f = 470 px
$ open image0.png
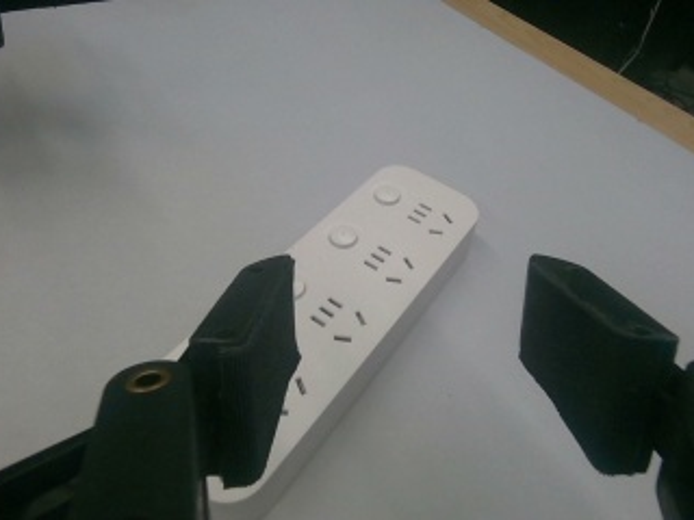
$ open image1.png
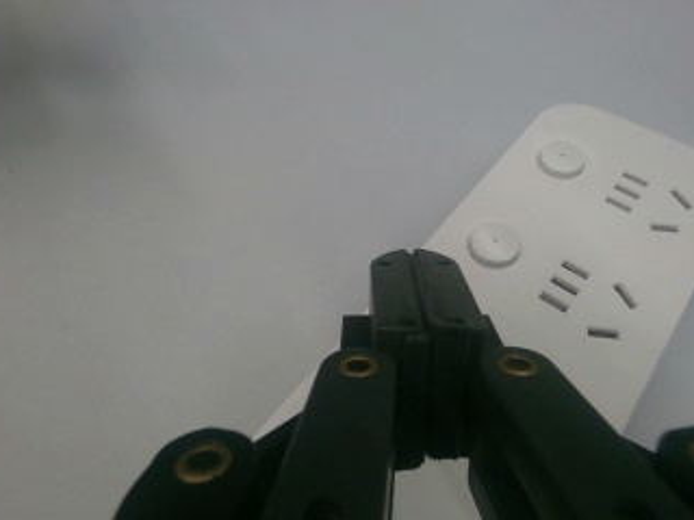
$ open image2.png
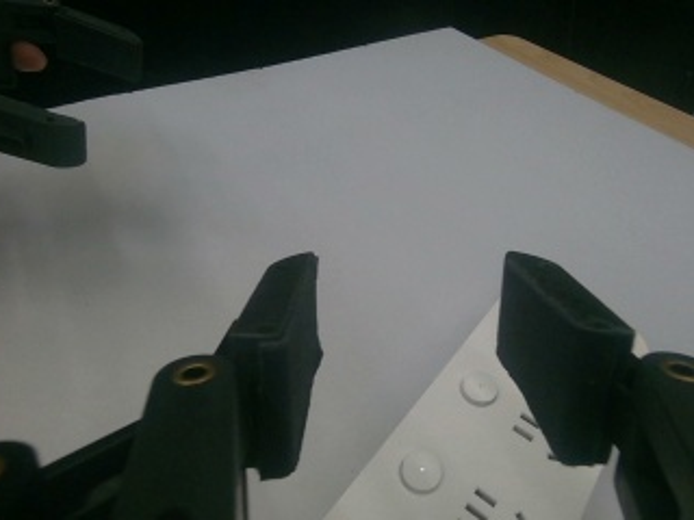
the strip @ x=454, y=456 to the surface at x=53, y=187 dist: 32.7 centimeters
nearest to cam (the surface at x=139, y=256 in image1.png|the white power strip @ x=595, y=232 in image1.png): the white power strip @ x=595, y=232 in image1.png
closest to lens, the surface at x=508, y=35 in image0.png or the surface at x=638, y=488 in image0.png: the surface at x=638, y=488 in image0.png
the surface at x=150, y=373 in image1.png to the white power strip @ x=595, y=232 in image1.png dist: 14.8 centimeters
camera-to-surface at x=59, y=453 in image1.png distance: 14.6 centimeters
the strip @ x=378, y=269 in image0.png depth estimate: 23.6 centimeters
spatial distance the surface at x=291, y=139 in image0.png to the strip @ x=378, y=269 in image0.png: 16.3 centimeters
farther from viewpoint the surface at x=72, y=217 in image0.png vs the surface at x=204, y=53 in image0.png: the surface at x=204, y=53 in image0.png
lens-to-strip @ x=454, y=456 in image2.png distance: 17.1 centimeters
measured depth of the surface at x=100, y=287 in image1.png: 17.9 centimeters
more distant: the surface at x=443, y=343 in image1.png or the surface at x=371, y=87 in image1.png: the surface at x=371, y=87 in image1.png
